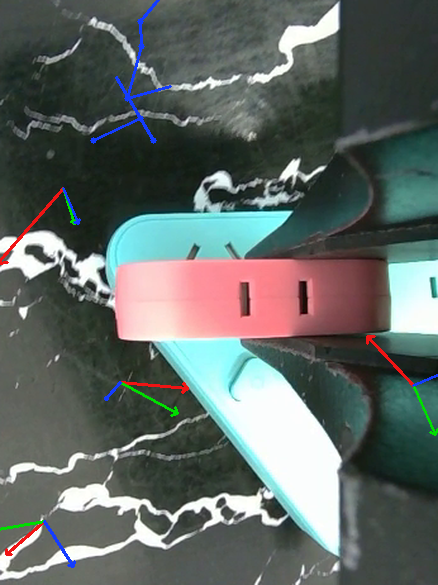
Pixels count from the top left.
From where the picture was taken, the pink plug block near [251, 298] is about 4.3 inches away.
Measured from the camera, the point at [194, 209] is 7.5 inches away.
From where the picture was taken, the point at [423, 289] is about 7.0 inches away.
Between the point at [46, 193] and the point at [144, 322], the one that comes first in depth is the point at [144, 322].
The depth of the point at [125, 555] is 8.6 inches.
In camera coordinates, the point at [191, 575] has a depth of 9.0 inches.
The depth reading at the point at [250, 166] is 7.5 inches.
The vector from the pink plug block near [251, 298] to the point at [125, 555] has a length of 6.6 inches.
